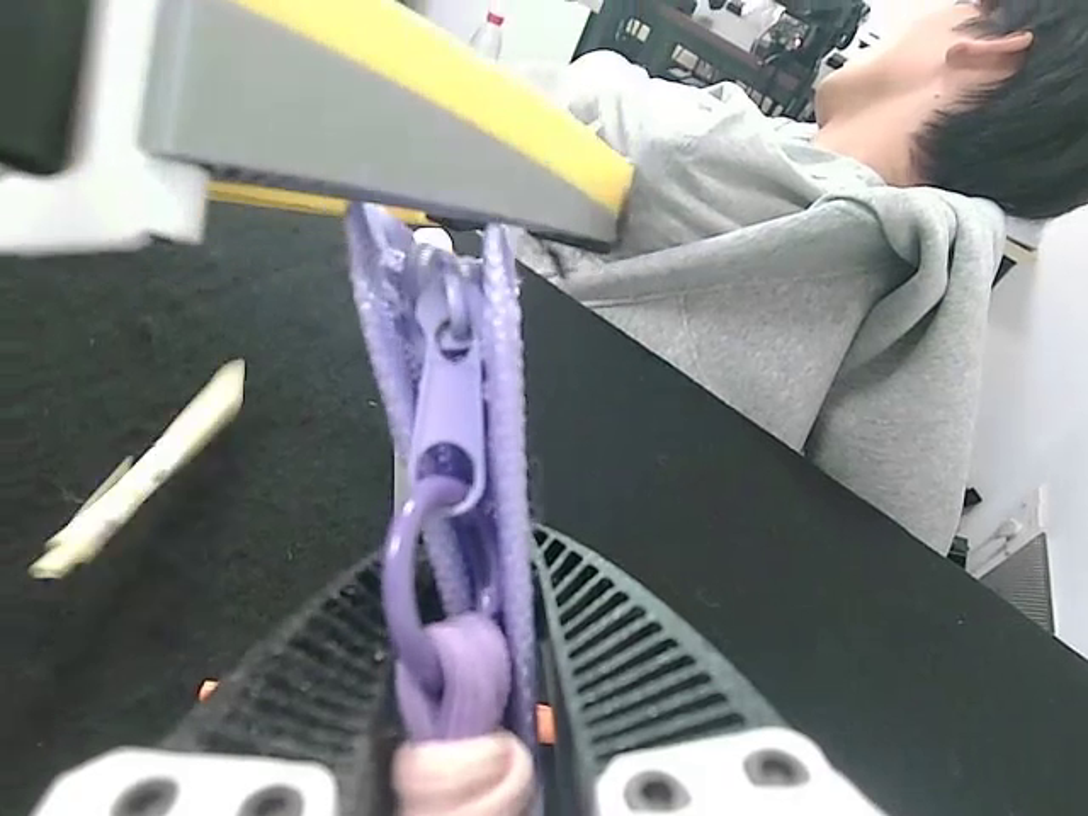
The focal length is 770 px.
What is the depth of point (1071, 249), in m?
1.538
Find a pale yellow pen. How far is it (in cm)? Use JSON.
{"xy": [141, 475], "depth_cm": 31.3}
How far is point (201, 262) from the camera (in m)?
0.433
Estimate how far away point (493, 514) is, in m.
0.105
